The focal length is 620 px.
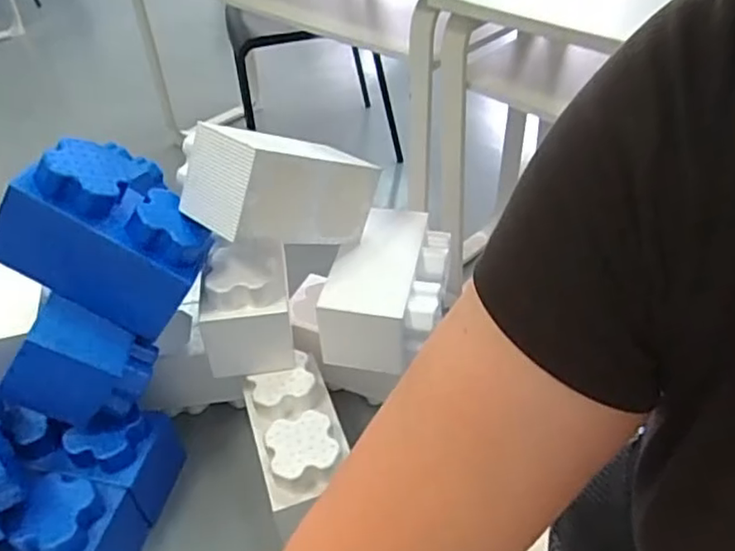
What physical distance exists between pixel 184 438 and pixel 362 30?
0.902 metres

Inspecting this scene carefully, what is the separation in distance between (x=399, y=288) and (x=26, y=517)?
2.305 feet

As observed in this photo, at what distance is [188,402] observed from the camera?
1.271 meters

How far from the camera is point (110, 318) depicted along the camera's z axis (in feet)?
3.432

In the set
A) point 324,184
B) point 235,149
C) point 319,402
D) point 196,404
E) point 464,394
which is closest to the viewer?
point 464,394

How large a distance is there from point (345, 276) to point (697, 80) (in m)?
0.929

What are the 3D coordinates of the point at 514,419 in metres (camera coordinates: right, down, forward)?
(0.056, 0.055, 0.239)

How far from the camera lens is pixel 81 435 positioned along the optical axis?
1.057 meters

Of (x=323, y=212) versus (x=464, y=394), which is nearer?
(x=464, y=394)

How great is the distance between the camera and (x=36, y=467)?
1102 mm

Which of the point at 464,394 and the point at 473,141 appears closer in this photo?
the point at 464,394

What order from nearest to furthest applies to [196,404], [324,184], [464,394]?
[464,394]
[324,184]
[196,404]

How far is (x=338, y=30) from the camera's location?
129.1 centimetres

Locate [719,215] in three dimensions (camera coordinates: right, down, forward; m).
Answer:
(0.112, -0.019, 0.198)

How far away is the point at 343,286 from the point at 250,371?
236 mm

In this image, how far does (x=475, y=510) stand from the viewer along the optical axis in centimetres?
25.4

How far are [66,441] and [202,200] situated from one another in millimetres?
479

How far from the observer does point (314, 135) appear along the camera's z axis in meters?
2.443

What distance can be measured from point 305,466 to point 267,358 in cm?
21.7

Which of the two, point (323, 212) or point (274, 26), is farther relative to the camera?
point (274, 26)

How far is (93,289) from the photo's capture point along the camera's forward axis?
3.365 feet

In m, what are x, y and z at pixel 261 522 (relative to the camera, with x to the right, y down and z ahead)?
(-0.210, 0.491, 1.235)

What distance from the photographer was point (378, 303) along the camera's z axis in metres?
1.074
